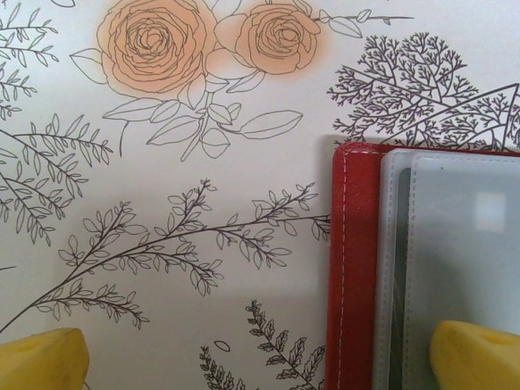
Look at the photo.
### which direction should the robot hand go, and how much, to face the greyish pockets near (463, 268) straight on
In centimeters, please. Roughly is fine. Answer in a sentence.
The move is 6 cm to the right and 1 cm up.

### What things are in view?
A red holder with clear plastic sleeves, a surface printed with flowers and branches, and two yellow gripper tips.

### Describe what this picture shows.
A red holder with clear plastic sleeves lies on a pale surface patterned with line-drawn leafy branches and orange flowers, with yellow gripper tips at the bottom corners.

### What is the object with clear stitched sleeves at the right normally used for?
Holding cards or papers

